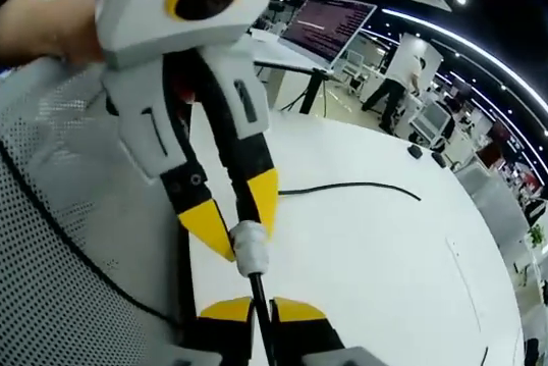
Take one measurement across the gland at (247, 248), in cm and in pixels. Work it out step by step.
Real size ≈ 1.9 cm
Edge pixels: (234, 251), (267, 244)
Apparent size = √((267 - 234)² + (251 - 244)²) = 34 px
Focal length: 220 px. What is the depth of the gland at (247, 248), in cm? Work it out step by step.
Depth = focal length · real size / apparent size = 220 · 1.9 / 34 = 12.3 cm
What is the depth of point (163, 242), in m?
0.230
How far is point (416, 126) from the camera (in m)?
2.231
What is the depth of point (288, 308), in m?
0.100
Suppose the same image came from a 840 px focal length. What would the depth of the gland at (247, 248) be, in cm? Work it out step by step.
Depth = focal length · real size / apparent size = 840 · 1.9 / 34 = 46.9 cm
